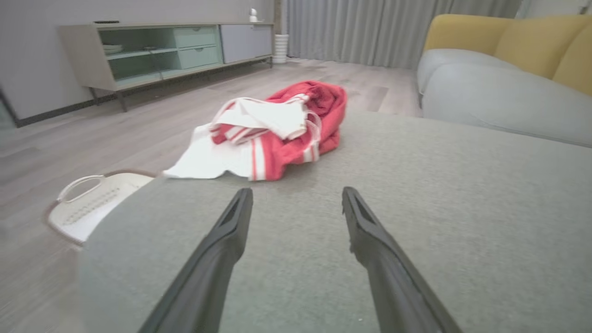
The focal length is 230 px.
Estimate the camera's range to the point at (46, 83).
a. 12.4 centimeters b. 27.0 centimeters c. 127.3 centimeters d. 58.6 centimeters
c
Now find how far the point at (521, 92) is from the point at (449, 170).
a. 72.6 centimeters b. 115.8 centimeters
a
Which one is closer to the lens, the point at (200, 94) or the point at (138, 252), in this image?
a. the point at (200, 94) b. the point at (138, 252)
b
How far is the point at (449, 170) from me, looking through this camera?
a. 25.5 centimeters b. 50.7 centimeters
a
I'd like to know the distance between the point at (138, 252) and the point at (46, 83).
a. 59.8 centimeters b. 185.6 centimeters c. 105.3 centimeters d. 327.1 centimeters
b
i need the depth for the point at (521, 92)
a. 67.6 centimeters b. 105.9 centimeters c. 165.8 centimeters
a
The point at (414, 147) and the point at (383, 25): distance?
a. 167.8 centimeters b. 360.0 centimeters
b
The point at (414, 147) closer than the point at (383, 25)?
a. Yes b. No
a
